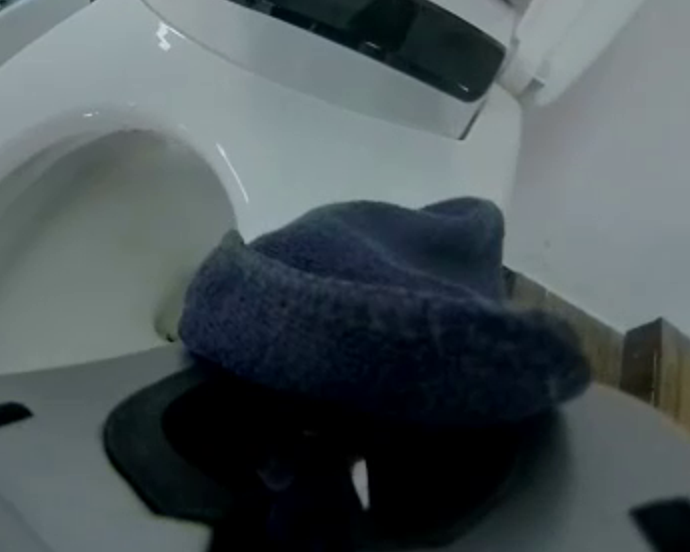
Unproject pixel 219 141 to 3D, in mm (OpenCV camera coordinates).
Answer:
(-78, -79, 160)

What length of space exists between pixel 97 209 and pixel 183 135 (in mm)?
229

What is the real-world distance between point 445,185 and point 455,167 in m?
0.013

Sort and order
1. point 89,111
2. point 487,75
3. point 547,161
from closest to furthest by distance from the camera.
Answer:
point 487,75 < point 89,111 < point 547,161

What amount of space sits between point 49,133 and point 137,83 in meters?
0.083

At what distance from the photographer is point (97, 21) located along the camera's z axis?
0.144 m

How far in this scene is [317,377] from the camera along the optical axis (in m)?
0.071

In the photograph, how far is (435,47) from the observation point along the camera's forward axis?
128 millimetres

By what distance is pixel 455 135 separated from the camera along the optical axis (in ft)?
0.497

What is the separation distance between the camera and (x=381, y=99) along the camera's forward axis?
0.487ft

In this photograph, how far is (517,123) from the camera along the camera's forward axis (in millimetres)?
154

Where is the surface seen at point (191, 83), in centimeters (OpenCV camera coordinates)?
(-10.7, -12.7, 15.9)

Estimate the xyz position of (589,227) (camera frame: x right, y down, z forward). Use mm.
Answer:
(440, -59, 468)

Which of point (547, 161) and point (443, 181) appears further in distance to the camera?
point (547, 161)

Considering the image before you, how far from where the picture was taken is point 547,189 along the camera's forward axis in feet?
1.490

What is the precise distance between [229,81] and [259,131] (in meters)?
0.048

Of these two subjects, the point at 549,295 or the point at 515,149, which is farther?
the point at 549,295

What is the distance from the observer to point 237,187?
156mm

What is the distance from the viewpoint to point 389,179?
0.501ft

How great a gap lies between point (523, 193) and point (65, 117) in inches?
24.86

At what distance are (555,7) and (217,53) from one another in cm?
23.3

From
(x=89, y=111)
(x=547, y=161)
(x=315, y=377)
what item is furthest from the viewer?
(x=547, y=161)

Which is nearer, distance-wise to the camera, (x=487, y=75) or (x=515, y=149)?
(x=487, y=75)
